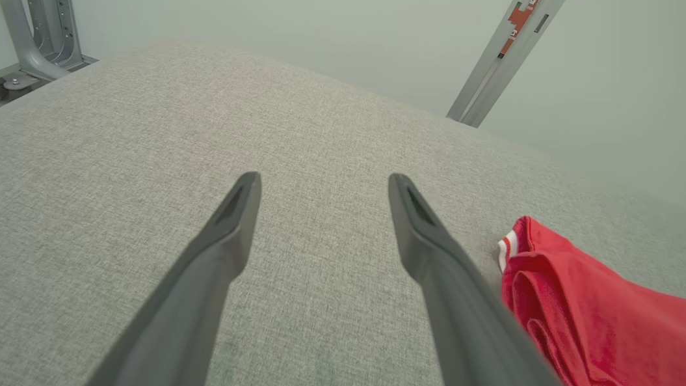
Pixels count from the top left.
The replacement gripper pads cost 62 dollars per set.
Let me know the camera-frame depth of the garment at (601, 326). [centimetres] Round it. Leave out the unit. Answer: 19
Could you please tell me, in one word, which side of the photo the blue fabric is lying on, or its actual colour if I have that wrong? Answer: Red
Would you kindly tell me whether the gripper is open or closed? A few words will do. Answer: Open, with fingers apart
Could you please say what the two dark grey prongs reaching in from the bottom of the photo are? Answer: They are the fingers of the gripper.
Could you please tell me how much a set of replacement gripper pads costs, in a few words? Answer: 62 dollars per set
